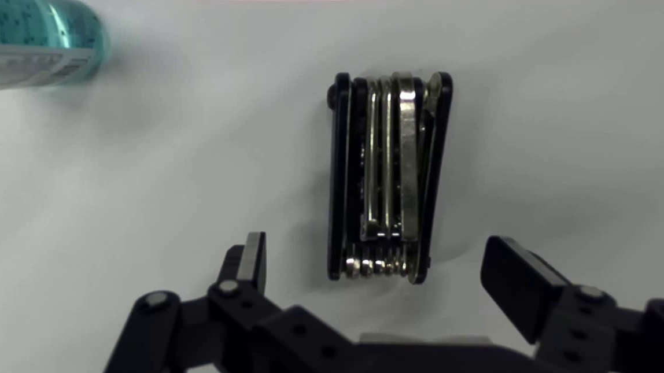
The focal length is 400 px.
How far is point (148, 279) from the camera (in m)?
0.207
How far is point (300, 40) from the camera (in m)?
0.165
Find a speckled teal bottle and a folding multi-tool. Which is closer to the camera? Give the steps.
Speckled teal bottle: pixel (10, 25), depth: about 11.7 cm
Folding multi-tool: pixel (386, 173), depth: about 15.1 cm
Depths: 11.7 < 15.1
Closer: speckled teal bottle
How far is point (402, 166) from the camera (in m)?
0.149
